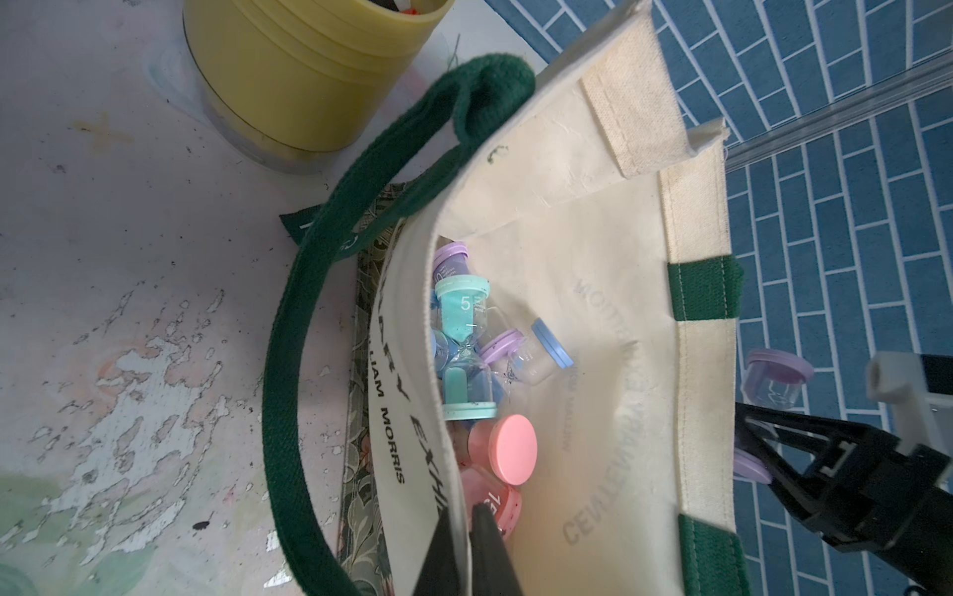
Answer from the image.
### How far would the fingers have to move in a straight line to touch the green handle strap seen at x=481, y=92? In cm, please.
11 cm

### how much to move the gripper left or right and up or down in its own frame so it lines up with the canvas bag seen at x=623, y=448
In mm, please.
Right by 111 mm, then down by 105 mm

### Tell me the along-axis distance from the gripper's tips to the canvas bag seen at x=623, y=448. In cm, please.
11 cm

